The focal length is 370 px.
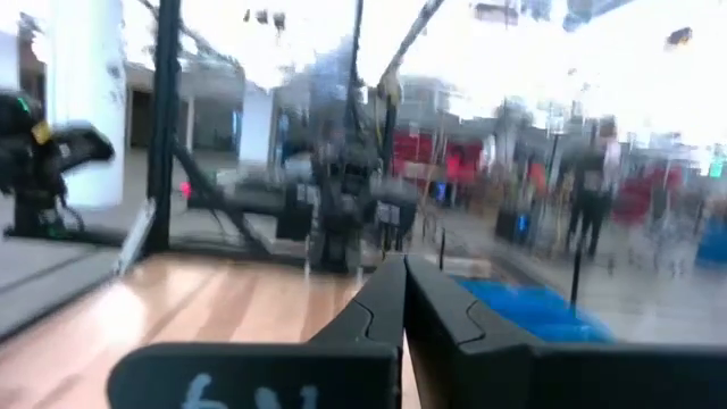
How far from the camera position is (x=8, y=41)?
3.172 m

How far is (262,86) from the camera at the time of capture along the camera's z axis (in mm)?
3793

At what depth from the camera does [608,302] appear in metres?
3.539

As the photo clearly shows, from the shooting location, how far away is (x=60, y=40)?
3.261 metres

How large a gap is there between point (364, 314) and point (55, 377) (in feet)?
1.577

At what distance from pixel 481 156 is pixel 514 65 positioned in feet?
3.721

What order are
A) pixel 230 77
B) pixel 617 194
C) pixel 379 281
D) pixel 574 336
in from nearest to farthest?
1. pixel 379 281
2. pixel 574 336
3. pixel 230 77
4. pixel 617 194

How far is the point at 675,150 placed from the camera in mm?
4359

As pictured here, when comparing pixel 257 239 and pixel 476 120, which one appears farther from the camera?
pixel 476 120

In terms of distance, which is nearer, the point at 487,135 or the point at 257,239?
the point at 257,239

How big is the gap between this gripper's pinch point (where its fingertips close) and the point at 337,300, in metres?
0.597

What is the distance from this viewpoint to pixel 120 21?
3572 mm

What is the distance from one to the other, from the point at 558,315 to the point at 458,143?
4.270 meters

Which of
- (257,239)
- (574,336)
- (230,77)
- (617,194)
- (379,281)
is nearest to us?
(379,281)

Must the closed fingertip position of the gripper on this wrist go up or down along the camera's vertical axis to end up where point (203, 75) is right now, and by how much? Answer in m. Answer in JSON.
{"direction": "up", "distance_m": 1.393}

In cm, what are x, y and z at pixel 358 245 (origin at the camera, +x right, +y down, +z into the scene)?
(-2.3, 8.3, 79.6)

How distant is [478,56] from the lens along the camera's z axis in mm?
4372

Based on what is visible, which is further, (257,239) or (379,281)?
(257,239)

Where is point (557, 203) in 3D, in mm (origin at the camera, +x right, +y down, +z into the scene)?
(2344, -43, 4565)

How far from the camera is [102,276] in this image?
0.629 metres

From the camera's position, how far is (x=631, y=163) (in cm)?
443.3

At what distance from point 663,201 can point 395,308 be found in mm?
5680

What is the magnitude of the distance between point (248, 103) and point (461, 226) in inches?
114.84

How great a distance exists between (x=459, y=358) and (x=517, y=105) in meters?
4.919

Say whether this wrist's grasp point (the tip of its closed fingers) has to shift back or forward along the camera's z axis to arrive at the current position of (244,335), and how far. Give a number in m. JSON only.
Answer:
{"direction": "forward", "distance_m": 0.409}

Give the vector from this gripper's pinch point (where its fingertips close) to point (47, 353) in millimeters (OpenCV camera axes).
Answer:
(-377, 148, 305)

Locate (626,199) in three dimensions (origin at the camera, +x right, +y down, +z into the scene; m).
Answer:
(3.170, -0.098, 4.492)
